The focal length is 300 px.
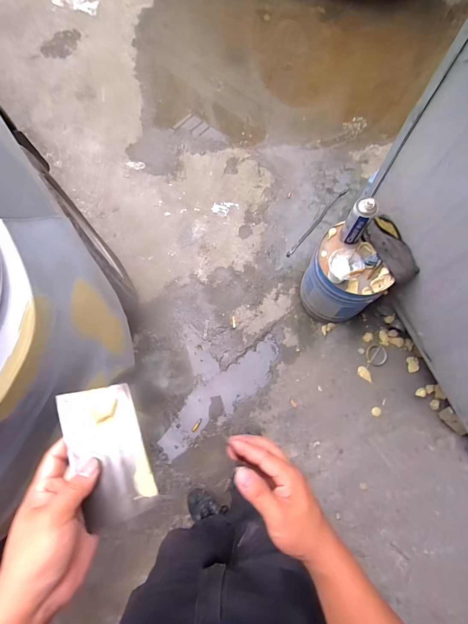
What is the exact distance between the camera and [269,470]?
333mm

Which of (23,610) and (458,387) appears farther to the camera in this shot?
(458,387)

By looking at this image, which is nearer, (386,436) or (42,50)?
(386,436)

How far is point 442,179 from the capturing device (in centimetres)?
74.9

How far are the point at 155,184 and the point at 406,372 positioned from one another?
4.693 feet

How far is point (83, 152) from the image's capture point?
5.150 ft

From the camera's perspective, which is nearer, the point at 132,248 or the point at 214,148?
the point at 132,248

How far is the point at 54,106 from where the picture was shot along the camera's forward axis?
1.635 m

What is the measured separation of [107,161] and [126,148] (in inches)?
4.81

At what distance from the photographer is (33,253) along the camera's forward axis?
0.476 metres

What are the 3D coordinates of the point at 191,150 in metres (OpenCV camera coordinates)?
(-0.221, -0.828, 1.567)

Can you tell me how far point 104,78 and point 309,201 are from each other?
1417mm

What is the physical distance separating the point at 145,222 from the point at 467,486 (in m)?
1.671

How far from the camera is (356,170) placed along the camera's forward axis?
1.520 m

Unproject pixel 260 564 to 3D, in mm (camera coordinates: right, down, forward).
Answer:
(44, 420, 507)

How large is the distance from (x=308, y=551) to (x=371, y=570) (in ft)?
3.273

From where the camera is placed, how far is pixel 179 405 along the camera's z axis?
1.210 meters

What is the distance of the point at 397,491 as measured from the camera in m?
1.078

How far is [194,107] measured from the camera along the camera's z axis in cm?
186.8

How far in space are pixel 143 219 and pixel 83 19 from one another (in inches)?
60.53

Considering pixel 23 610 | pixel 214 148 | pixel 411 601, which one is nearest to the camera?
pixel 23 610

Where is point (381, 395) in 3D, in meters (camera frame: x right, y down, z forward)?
(0.593, 0.336, 1.225)

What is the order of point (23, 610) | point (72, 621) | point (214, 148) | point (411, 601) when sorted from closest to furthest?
point (23, 610)
point (411, 601)
point (72, 621)
point (214, 148)
